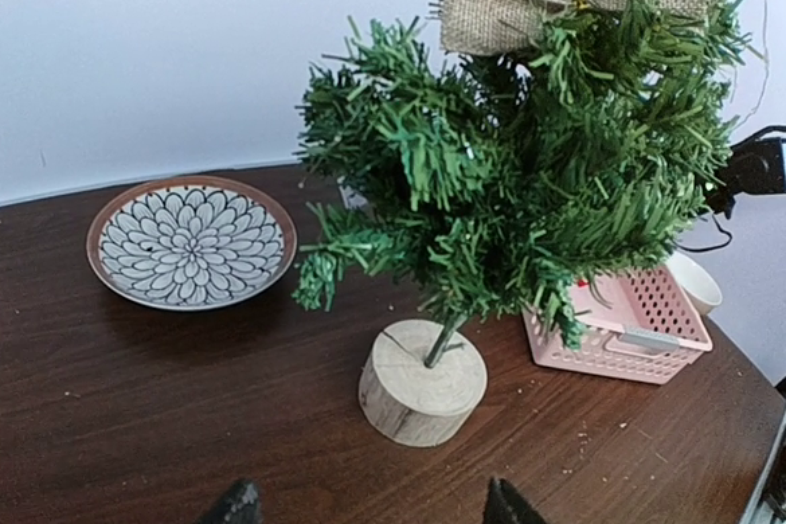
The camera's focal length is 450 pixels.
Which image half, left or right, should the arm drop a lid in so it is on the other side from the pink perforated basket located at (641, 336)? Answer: left
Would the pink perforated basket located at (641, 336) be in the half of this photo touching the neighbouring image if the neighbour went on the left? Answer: no
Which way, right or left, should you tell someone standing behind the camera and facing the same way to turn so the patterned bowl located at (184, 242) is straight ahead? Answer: left
